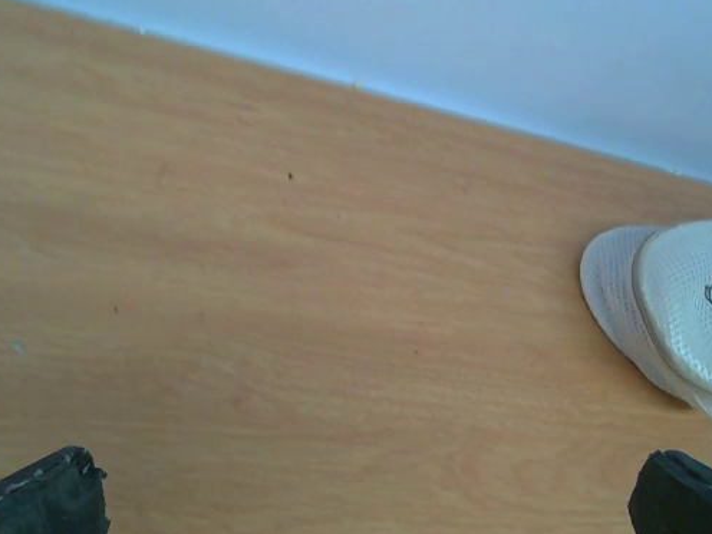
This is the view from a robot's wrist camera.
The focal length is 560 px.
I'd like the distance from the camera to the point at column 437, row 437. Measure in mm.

326 mm

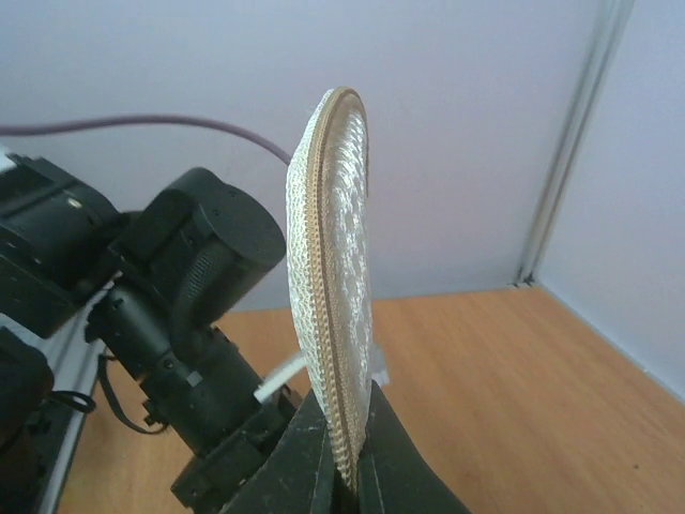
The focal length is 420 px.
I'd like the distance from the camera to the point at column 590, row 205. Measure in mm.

666 mm

